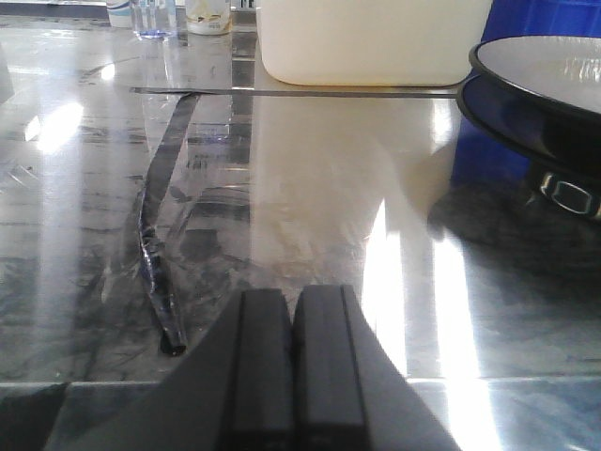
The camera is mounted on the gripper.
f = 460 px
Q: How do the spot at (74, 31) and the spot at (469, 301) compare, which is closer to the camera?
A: spot at (469, 301)
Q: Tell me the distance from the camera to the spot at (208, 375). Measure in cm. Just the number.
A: 7.7
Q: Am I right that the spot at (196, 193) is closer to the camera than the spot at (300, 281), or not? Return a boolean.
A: False
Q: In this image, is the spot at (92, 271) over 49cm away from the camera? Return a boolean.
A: False
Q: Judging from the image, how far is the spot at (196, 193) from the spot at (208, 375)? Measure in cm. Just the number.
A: 20.4
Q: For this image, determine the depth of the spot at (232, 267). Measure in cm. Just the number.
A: 21.6
